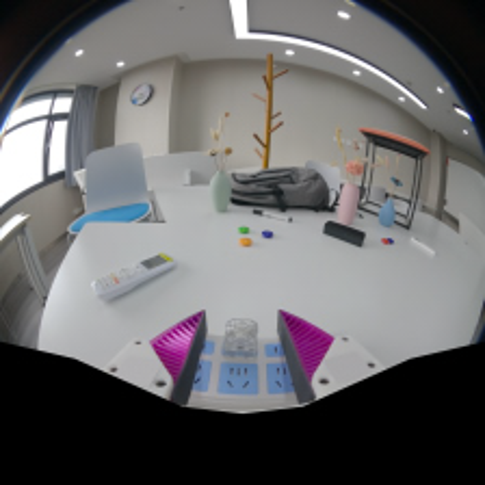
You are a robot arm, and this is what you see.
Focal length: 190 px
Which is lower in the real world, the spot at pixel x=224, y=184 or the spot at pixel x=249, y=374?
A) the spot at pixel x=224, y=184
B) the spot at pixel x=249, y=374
B)
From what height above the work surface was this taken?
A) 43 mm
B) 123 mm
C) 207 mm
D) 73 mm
C)
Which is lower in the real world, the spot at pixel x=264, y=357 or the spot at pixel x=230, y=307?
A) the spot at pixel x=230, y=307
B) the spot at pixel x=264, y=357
A)
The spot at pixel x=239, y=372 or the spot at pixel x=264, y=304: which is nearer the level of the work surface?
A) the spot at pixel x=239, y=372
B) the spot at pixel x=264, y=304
B)
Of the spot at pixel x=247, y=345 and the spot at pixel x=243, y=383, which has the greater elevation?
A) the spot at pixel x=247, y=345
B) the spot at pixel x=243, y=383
A)
